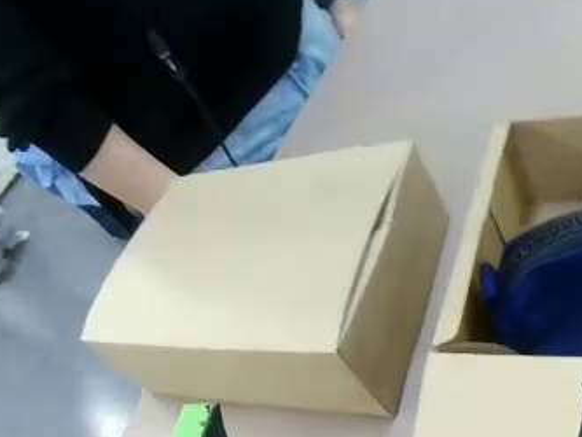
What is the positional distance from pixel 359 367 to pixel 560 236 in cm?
13.9

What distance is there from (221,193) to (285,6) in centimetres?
35.8

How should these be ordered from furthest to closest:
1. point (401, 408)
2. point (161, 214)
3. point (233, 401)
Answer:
point (161, 214) > point (233, 401) > point (401, 408)

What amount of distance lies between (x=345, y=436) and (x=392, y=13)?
579 mm

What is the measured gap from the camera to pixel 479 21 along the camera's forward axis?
2.238ft

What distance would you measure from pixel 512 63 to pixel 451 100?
0.246 ft

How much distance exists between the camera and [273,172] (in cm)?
50.2

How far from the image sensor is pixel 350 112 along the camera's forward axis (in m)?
0.673

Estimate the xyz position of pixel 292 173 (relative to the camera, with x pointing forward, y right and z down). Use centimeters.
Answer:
(48.4, 0.1, -3.4)

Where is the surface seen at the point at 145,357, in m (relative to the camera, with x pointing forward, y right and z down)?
(0.453, -0.109, 0.101)

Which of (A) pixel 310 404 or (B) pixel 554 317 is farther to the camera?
(A) pixel 310 404

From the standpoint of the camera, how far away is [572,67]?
0.547m

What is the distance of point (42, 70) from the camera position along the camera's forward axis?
0.592m

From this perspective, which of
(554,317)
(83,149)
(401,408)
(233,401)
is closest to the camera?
(554,317)

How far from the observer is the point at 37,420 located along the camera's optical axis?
72.11 inches

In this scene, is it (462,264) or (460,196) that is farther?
(460,196)

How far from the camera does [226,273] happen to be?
1.445 ft

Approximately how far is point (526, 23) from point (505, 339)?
0.426 meters

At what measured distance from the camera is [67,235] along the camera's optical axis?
8.332 feet

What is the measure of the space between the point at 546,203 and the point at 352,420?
21.3 cm

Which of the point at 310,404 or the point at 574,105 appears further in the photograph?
the point at 574,105

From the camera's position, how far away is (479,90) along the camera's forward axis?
594 millimetres

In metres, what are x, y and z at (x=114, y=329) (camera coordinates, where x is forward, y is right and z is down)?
(0.462, -0.135, 0.082)
